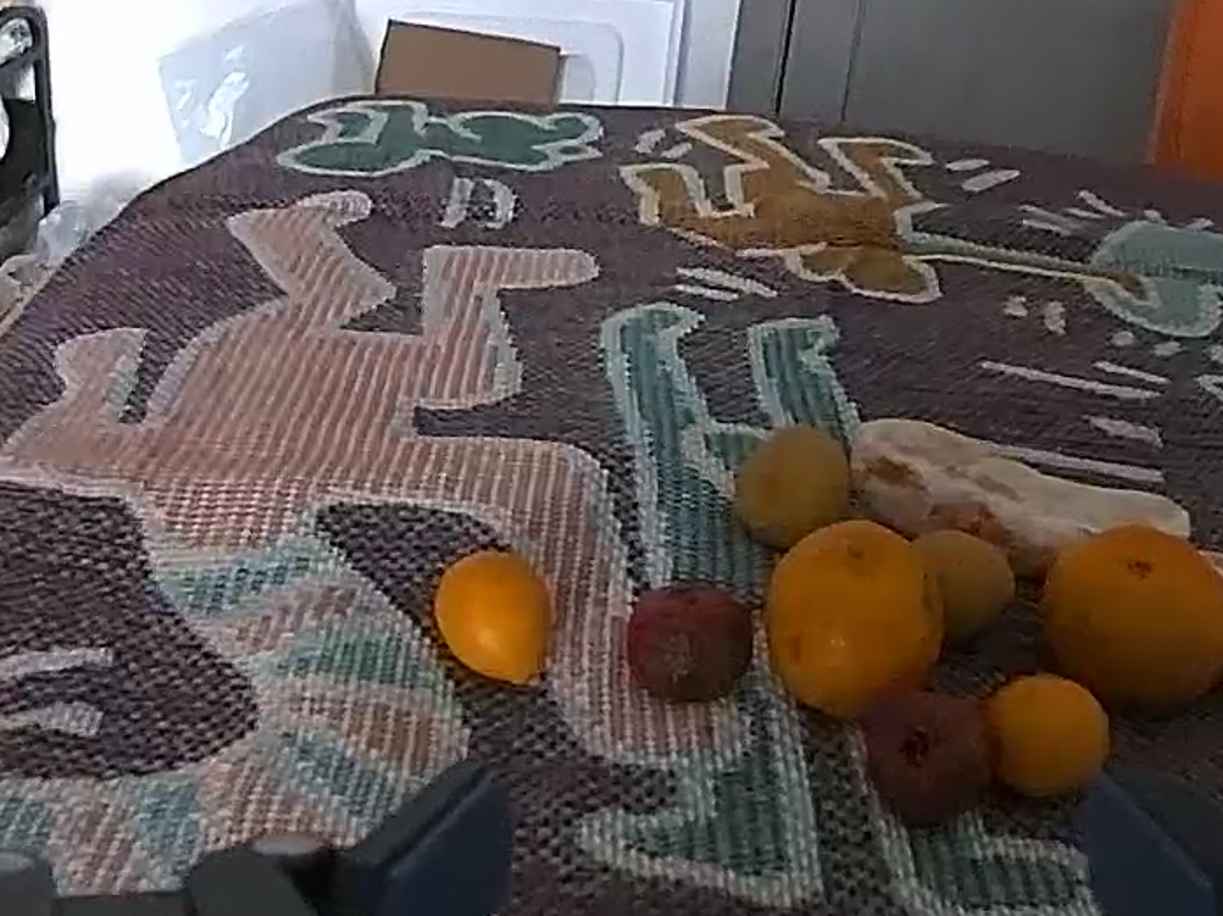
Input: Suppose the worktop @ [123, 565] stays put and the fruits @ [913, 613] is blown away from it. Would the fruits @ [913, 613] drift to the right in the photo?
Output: yes
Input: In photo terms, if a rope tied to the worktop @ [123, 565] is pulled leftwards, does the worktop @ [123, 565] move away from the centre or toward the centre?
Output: away from the centre
